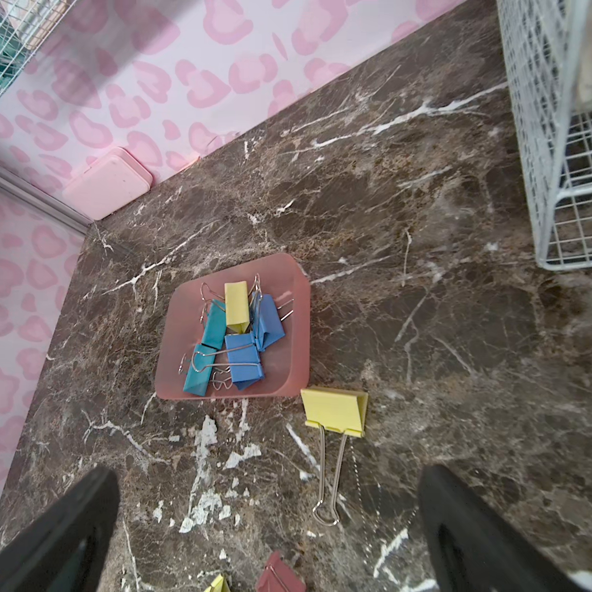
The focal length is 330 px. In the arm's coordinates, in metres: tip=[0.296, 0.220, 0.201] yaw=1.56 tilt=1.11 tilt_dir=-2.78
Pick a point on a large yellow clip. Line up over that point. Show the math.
Large yellow clip: at (334, 413)
Going straight down, the gripper lands at: (427, 499)
Offset right in the image: about -0.055 m
Offset up in the image: about 0.056 m
Image right, in the arm's axes = (cos(yaw), sin(yaw)) = (cos(1.56), sin(1.56)) = (0.011, 1.000)
Image up, in the arm's axes = (-sin(yaw), cos(yaw)) = (-1.000, 0.011)
Move = offset right * image right + offset up * image up = -0.055 * (0.011, 1.000) + 0.056 * (-1.000, 0.011) = (-0.057, -0.054) m
Goal = tip + move = (0.296, 0.220) + (-0.057, -0.054) = (0.239, 0.166) m
Length of the move = sqrt((-0.057)^2 + (-0.054)^2) = 0.079 m
Lined up already (within 0.02 m)? 0.079 >= 0.02, so no
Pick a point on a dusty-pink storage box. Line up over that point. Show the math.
Dusty-pink storage box: at (298, 328)
Going straight down, the gripper lands at: (427, 499)
Offset right in the image: about -0.072 m
Offset up in the image: about 0.124 m
Image right, in the arm's axes = (cos(yaw), sin(yaw)) = (cos(1.56), sin(1.56)) = (0.011, 1.000)
Image up, in the arm's axes = (-sin(yaw), cos(yaw)) = (-1.000, 0.011)
Move = offset right * image right + offset up * image up = -0.072 * (0.011, 1.000) + 0.124 * (-1.000, 0.011) = (-0.125, -0.071) m
Goal = tip + move = (0.296, 0.220) + (-0.125, -0.071) = (0.171, 0.149) m
Length of the move = sqrt((-0.125)^2 + (-0.071)^2) = 0.144 m
Lined up already (within 0.02 m)? 0.144 >= 0.02, so no
